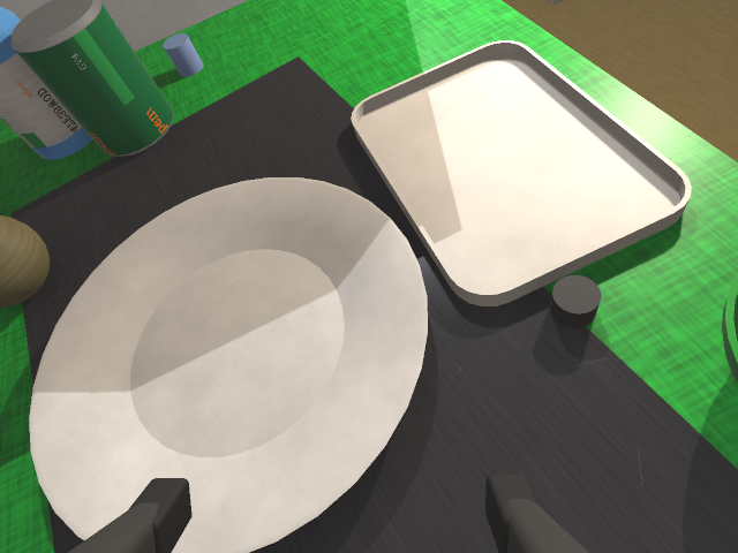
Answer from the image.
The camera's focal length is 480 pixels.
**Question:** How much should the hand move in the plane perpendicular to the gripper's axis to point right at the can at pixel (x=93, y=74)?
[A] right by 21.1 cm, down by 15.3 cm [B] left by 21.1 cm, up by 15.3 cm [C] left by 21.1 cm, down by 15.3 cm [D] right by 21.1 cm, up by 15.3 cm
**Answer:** [B] left by 21.1 cm, up by 15.3 cm

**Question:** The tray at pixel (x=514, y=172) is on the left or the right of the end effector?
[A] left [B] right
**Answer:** [B] right

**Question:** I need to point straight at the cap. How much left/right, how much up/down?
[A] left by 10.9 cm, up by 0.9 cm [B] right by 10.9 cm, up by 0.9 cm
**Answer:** [B] right by 10.9 cm, up by 0.9 cm

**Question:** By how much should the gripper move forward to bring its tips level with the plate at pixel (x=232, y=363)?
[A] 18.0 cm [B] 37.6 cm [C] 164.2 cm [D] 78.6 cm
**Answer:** [A] 18.0 cm

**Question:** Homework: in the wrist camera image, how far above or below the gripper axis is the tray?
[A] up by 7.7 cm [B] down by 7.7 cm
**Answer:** [A] up by 7.7 cm

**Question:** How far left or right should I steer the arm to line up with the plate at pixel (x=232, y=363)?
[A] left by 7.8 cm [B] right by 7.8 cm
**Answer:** [A] left by 7.8 cm

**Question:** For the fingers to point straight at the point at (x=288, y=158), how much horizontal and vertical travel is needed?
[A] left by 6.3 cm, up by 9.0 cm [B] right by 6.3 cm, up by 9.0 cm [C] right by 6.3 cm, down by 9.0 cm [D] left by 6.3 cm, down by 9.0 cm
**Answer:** [A] left by 6.3 cm, up by 9.0 cm

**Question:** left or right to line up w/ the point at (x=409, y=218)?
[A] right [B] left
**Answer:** [A] right

